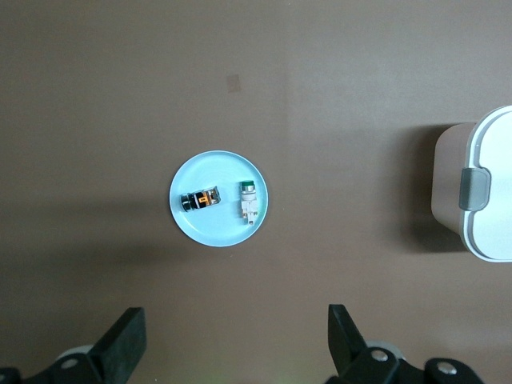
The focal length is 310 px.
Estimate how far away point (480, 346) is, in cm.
67.4
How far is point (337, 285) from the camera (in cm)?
63.9
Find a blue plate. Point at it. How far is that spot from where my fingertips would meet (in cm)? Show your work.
Where the fingertips would meet: pixel (239, 312), depth ≈ 16.4 cm
Blue plate: pixel (216, 226), depth ≈ 60.7 cm
Ahead = object depth - fingertip depth = 60.7 - 16.4 = 44.3 cm
Right of the fingertips ≈ -7.2 cm
Down from the fingertips ≈ -0.2 cm
Distance = sqrt(ahead^2 + right^2 + down^2) = sqrt(44.3^2 + (-7.2)^2 + (-0.2)^2) = 44.9 cm
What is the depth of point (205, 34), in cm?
54.8
